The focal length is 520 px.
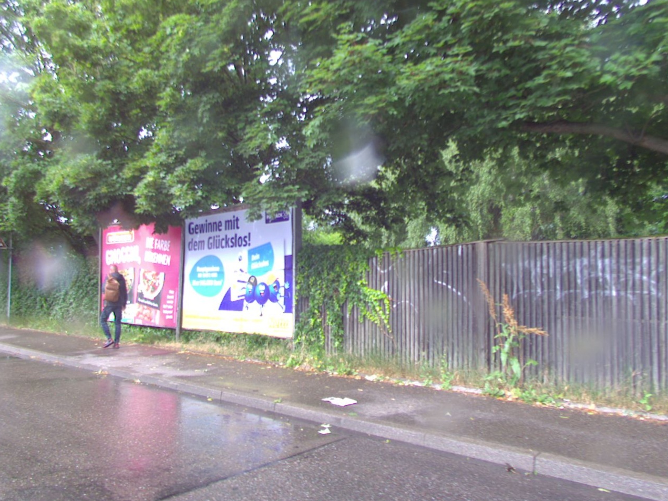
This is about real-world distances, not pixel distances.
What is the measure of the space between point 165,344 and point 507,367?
7691 millimetres

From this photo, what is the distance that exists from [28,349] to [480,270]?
401 inches

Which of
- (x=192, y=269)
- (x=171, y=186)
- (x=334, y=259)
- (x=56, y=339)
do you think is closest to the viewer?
(x=171, y=186)

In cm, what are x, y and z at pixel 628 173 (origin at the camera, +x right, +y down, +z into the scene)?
(430, -109, 805)

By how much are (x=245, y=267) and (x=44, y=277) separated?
10084mm

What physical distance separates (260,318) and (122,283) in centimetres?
335

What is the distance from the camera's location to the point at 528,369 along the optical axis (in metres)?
6.78

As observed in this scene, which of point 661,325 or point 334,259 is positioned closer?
point 661,325

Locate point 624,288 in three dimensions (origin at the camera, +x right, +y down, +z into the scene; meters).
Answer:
(3.47, 0.45, 6.52)

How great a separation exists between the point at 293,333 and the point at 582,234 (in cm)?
2337

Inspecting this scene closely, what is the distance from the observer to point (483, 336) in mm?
7487

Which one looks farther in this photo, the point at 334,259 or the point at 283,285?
the point at 283,285

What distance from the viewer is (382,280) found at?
28.3 ft

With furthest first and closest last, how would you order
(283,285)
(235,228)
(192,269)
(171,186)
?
(192,269)
(235,228)
(283,285)
(171,186)

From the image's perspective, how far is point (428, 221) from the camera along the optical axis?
1083cm

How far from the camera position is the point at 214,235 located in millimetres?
11424

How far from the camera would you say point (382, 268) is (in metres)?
8.63

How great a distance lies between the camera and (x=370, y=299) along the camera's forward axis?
869cm

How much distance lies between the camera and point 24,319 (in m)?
16.3

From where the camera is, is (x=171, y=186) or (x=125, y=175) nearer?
(x=171, y=186)

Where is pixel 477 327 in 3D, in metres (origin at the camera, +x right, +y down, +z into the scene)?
(2.04, 1.07, 7.59)

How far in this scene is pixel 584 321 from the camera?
22.0 feet

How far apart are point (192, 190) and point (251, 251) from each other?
7.67 ft
